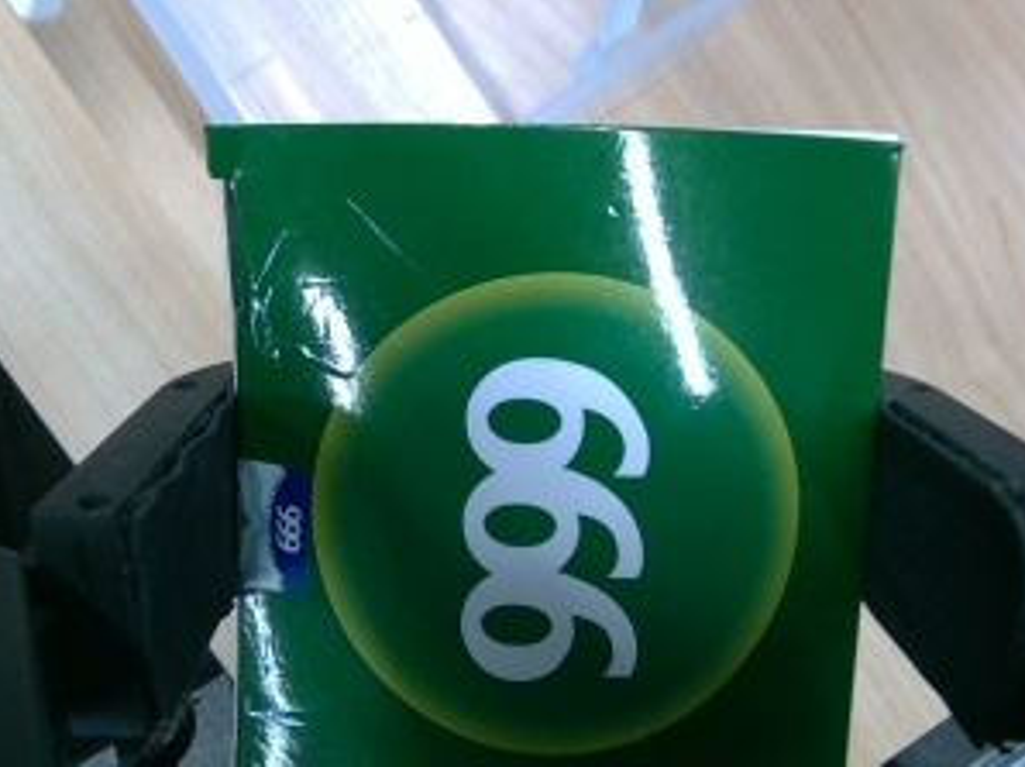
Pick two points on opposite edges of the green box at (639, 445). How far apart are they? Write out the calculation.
True size ~ 7.1 cm
Endpoints: (242, 445), (871, 445)
Size in pixels = 871 - 242 = 629 px
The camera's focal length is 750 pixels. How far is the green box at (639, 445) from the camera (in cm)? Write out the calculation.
Distance = focal length * true size / size in pixels = 750 * 7.1 / 629 = 8.5 cm
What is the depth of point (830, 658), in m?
0.085
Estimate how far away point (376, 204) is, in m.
0.081
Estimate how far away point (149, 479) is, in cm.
6.9
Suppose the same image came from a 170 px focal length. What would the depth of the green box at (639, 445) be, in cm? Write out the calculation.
Distance = focal length * true size / size in pixels = 170 * 7.1 / 629 = 1.9 cm
